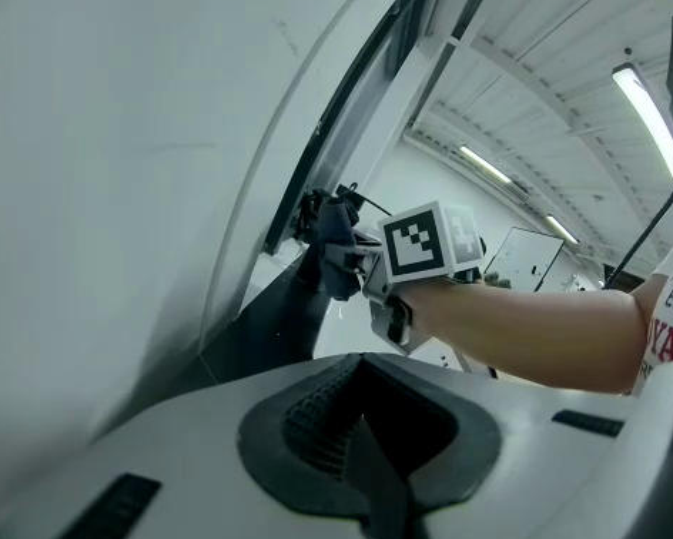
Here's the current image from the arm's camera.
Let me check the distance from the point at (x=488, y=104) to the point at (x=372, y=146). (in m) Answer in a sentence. The direct distance between the point at (x=488, y=104) and the point at (x=372, y=146) works out to 2.21 m.
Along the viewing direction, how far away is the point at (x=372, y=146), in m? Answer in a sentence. The estimated depth of the point at (x=372, y=146) from the camera is 1.67 m.
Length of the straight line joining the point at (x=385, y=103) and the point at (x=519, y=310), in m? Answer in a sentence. The segment joining the point at (x=385, y=103) and the point at (x=519, y=310) has a length of 2.03 m.
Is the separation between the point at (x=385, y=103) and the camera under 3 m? yes
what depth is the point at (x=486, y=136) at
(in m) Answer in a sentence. The camera's distance to the point at (x=486, y=136) comes out to 2.80 m.
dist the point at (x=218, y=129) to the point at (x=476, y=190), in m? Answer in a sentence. Measured in 3D, the distance from the point at (x=218, y=129) to the point at (x=476, y=190) is 5.02 m.
